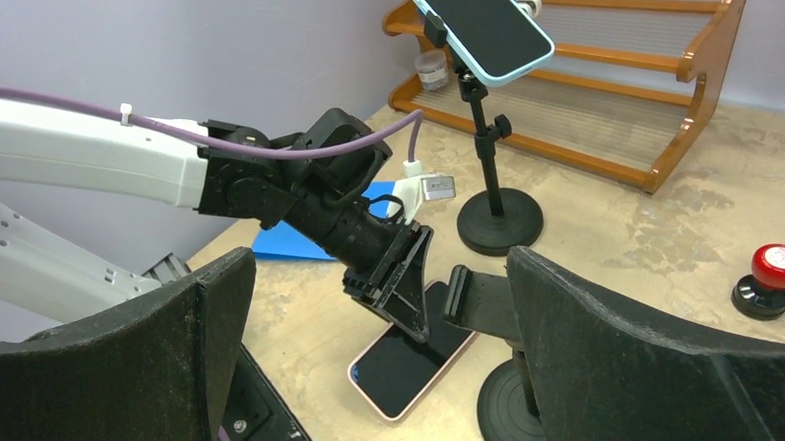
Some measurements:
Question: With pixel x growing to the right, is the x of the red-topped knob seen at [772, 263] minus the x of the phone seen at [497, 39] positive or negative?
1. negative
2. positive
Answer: 2

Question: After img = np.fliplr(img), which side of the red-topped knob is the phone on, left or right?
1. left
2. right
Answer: 2

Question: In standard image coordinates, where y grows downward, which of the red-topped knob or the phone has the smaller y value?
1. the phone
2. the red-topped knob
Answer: 1

